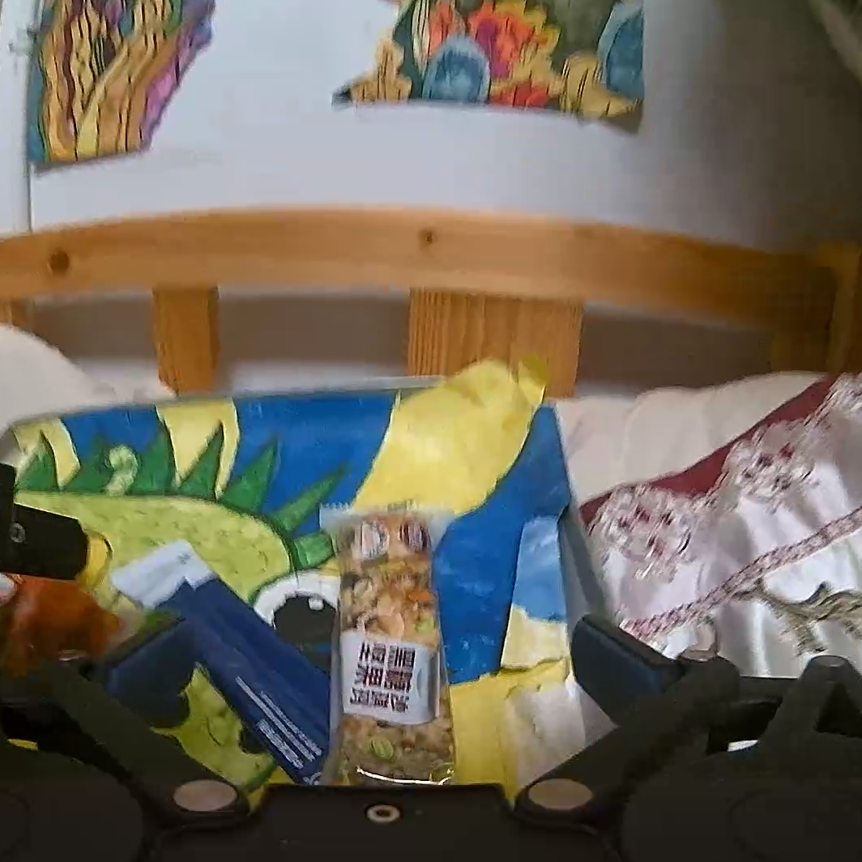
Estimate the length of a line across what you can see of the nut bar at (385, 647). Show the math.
Real size: about 3.5 cm
Edge pixels: (337, 647), (441, 647)
Size in the image = 441 - 337 = 104 px
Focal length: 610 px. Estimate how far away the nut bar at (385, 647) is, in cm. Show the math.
Depth = focal length * real size / size in the image = 610 * 3.5 / 104 = 20.5 cm
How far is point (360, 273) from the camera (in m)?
0.39
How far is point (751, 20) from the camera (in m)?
0.32
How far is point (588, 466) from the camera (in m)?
0.30
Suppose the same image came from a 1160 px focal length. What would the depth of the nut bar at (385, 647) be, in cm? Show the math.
Depth = focal length * real size / size in the image = 1160 * 3.5 / 104 = 39.0 cm
